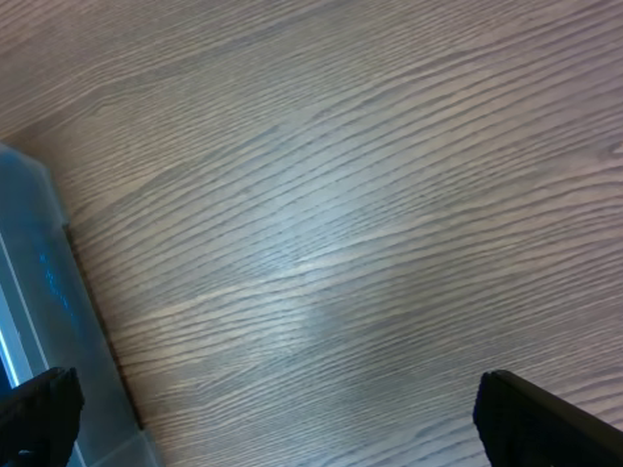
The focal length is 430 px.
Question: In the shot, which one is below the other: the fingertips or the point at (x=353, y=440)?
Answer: the point at (x=353, y=440)

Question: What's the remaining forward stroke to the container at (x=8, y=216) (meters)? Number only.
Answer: 0.224

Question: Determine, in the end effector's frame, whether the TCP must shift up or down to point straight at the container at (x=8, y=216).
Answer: down

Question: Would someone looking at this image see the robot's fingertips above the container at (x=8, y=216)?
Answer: no

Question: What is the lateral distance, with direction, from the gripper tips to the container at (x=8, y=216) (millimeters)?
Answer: left 205

